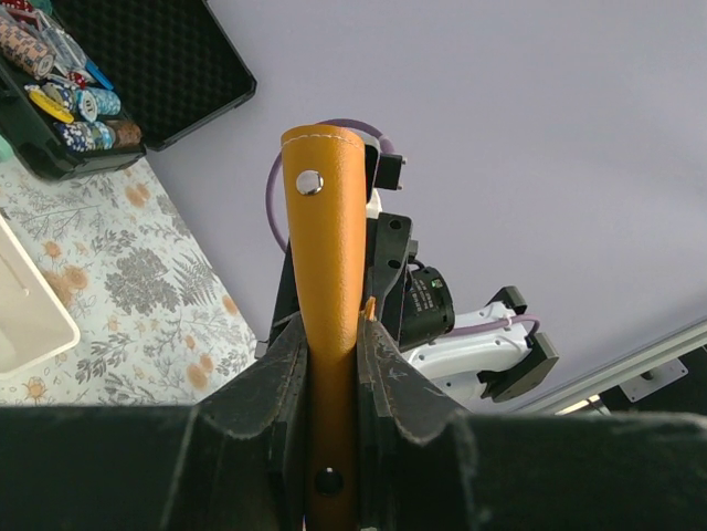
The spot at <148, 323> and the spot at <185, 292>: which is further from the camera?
the spot at <185, 292>
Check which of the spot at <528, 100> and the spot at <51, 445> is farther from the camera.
the spot at <528, 100>
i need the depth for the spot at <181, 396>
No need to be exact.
roughly 59 centimeters
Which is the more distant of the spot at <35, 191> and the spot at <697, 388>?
the spot at <697, 388>
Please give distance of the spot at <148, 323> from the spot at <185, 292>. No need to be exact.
roughly 13 centimeters
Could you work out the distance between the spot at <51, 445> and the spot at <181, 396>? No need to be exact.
roughly 61 centimeters
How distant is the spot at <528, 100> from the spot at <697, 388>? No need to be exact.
roughly 61 centimeters
